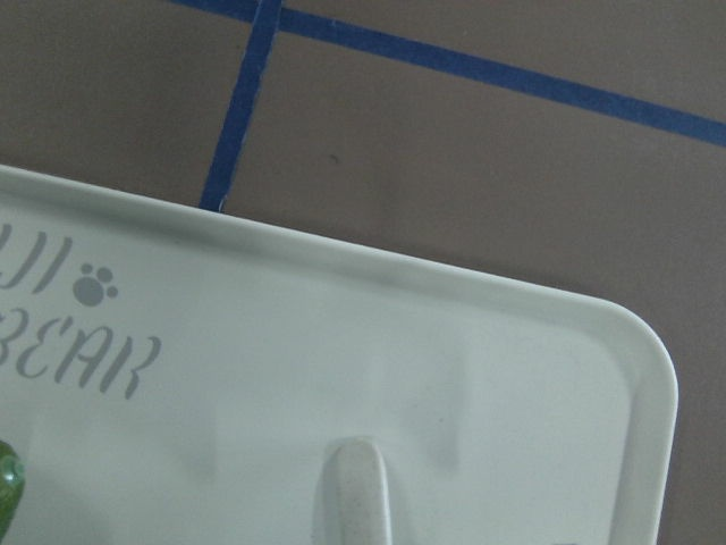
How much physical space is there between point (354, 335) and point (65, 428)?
109 mm

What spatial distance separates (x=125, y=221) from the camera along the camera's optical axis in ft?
0.65

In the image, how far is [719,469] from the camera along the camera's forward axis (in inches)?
7.76

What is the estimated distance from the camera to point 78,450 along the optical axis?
0.620 feet

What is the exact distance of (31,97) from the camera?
0.20 metres

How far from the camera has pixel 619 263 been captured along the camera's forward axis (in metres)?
0.20

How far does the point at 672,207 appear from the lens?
207 millimetres

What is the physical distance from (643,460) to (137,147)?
223mm

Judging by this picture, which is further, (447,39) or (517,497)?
(447,39)

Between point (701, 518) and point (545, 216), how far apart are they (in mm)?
126

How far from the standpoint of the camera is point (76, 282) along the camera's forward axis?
195mm

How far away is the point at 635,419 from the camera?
0.20 metres

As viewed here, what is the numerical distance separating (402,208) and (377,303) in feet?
0.12

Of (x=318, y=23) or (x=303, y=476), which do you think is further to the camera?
(x=318, y=23)

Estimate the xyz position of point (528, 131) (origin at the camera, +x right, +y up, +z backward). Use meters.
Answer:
(0.065, 0.057, -0.209)

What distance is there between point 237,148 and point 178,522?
13.9 cm

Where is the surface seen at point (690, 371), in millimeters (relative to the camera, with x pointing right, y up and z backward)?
(125, -37, -201)

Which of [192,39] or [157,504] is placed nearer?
[157,504]

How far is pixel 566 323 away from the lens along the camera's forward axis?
198 millimetres

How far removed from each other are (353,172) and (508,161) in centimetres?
6.1

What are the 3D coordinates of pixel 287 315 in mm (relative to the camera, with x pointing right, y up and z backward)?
(-28, -15, -197)
